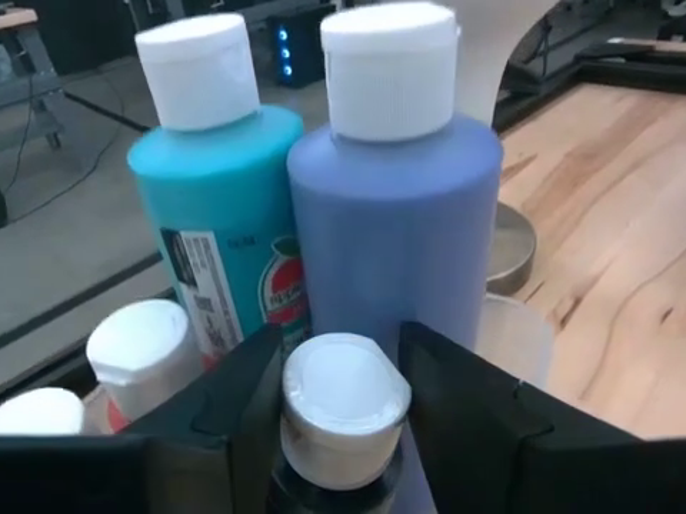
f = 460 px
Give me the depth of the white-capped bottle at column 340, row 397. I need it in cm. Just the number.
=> 9.3
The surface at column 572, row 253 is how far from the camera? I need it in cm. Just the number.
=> 29.1
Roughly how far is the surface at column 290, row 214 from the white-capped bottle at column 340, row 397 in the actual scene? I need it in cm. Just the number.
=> 5.0
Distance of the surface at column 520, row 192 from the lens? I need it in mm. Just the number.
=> 355
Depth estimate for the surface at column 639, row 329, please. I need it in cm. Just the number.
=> 23.9
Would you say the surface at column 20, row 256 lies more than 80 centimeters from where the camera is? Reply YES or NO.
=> YES
